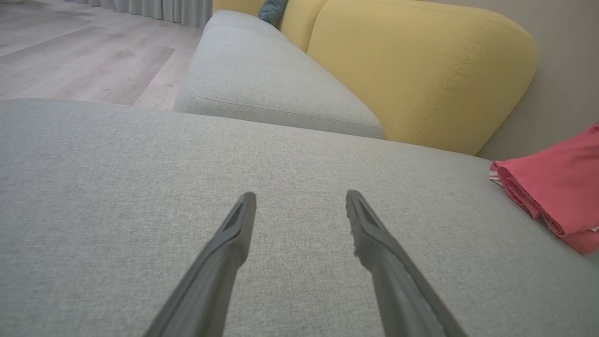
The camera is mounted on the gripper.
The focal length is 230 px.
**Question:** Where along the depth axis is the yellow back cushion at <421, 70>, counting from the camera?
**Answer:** The camera is 24.3 in from the yellow back cushion at <421, 70>.

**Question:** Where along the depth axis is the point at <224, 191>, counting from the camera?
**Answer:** The camera is 8.3 in from the point at <224, 191>.

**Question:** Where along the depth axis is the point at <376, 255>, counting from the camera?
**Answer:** The camera is 3.1 in from the point at <376, 255>.

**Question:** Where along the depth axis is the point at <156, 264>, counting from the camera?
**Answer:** The camera is 5.8 in from the point at <156, 264>.

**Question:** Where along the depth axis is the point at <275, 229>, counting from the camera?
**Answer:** The camera is 7.6 in from the point at <275, 229>.

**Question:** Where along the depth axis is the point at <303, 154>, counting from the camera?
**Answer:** The camera is 12.1 in from the point at <303, 154>.

